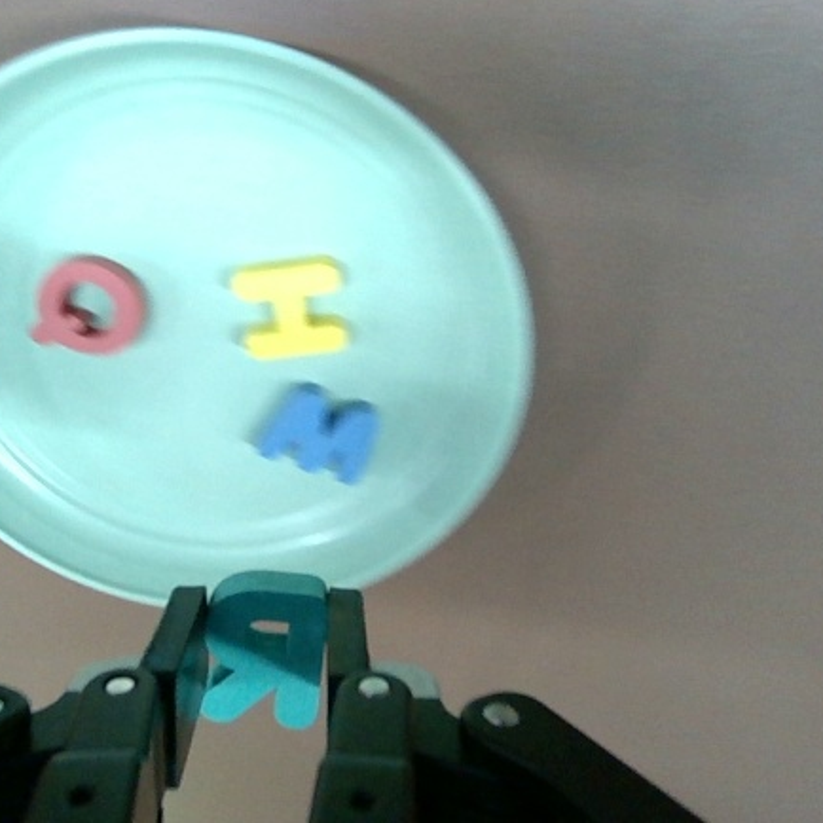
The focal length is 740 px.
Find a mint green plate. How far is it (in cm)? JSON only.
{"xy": [188, 158], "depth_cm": 21.3}
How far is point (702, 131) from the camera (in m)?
0.21
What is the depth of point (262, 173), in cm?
21.5
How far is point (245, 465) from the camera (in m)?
0.27
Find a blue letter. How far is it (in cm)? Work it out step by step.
Location: (336, 438)
Endpoints: (275, 415), (370, 447)
Span in pixels = √((370 − 275)² + (447 − 415)²) = 100 px
Real span ≈ 3.5 cm
Distance from the camera = focal length × real span ÷ span in pixels = 740 × 3.5 ÷ 100 = 25.9 cm
